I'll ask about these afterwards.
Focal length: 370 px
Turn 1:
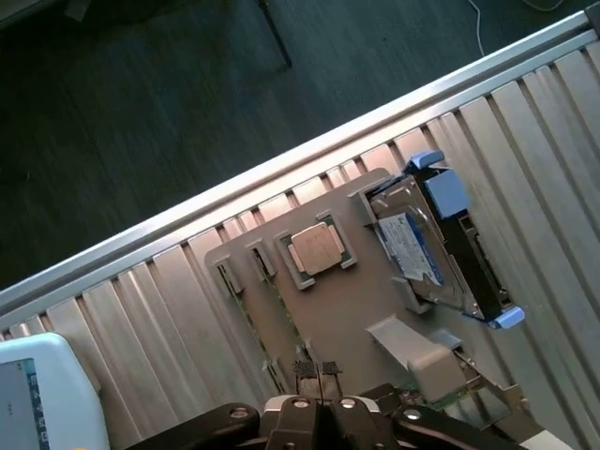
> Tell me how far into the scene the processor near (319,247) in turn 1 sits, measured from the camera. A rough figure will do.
The processor near (319,247) in turn 1 is at a depth of 361 millimetres.
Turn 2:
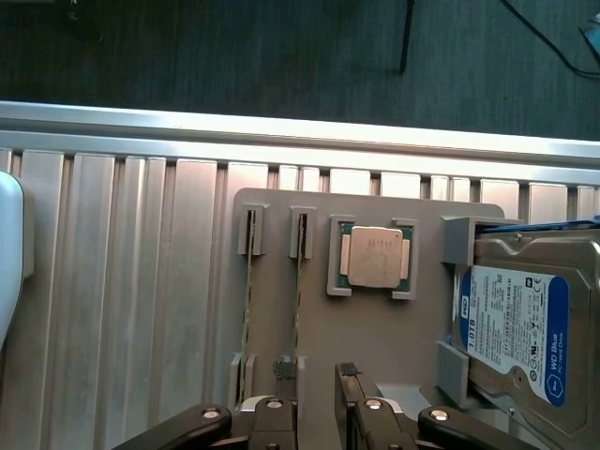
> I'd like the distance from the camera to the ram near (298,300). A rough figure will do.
The distance from the camera to the ram near (298,300) is 268 millimetres.
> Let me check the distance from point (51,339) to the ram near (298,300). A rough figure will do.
The vector from point (51,339) to the ram near (298,300) has a length of 193 millimetres.
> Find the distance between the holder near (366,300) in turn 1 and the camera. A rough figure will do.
Along the camera's viewing axis, the holder near (366,300) in turn 1 is 374 millimetres out.
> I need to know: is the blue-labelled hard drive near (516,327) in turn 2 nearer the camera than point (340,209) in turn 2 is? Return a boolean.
true
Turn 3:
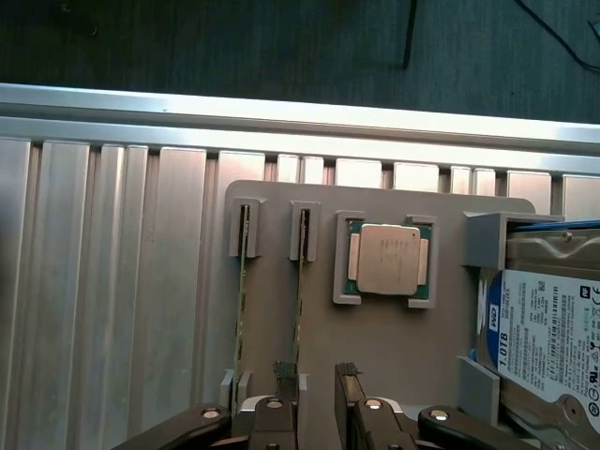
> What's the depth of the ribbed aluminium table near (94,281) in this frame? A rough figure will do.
Seen from the camera, the ribbed aluminium table near (94,281) lies at a depth of 247 millimetres.
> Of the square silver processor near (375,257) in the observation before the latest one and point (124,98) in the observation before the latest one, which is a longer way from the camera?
For the square silver processor near (375,257) in the observation before the latest one versus point (124,98) in the observation before the latest one, the deeper object is point (124,98) in the observation before the latest one.
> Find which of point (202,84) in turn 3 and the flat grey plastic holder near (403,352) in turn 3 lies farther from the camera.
Of point (202,84) in turn 3 and the flat grey plastic holder near (403,352) in turn 3, the one sitting further away is point (202,84) in turn 3.
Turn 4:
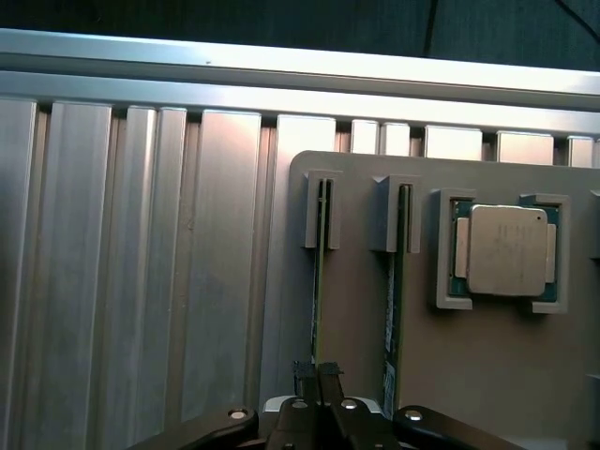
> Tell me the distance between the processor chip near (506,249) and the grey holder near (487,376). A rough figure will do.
The estimated distance from the grey holder near (487,376) to the processor chip near (506,249) is 66 millimetres.
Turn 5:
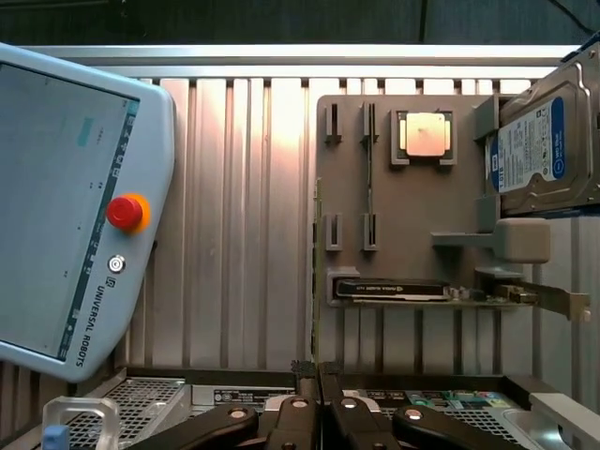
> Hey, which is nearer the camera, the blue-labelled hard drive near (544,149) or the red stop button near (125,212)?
In the comparison between the blue-labelled hard drive near (544,149) and the red stop button near (125,212), the closer to the camera is the blue-labelled hard drive.
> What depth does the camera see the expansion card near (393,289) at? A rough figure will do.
Looking through the camera, the expansion card near (393,289) is about 297 millimetres away.
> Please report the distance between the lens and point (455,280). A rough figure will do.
The image puts point (455,280) at a depth of 367 millimetres.
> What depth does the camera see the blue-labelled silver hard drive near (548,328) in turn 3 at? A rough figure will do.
The blue-labelled silver hard drive near (548,328) in turn 3 sits 172 millimetres from the camera.
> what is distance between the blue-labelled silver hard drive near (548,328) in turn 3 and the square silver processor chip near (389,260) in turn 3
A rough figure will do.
distance from the blue-labelled silver hard drive near (548,328) in turn 3 to the square silver processor chip near (389,260) in turn 3 is roughly 88 millimetres
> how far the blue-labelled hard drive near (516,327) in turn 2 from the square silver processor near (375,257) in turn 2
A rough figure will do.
From the blue-labelled hard drive near (516,327) in turn 2 to the square silver processor near (375,257) in turn 2 it is 98 millimetres.
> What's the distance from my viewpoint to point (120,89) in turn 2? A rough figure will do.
Point (120,89) in turn 2 is at a depth of 1109 millimetres.
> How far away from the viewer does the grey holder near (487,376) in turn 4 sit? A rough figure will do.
From where the picture was taken, the grey holder near (487,376) in turn 4 is about 185 millimetres away.
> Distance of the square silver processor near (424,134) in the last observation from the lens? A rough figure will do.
In camera coordinates, the square silver processor near (424,134) in the last observation has a depth of 360 millimetres.
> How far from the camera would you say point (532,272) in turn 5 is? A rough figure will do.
Measured from the camera, point (532,272) in turn 5 is 375 millimetres away.
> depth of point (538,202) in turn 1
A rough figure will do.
The camera is separated from point (538,202) in turn 1 by 394 millimetres.
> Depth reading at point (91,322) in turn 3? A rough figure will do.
Seen from the camera, point (91,322) in turn 3 lies at a depth of 246 millimetres.
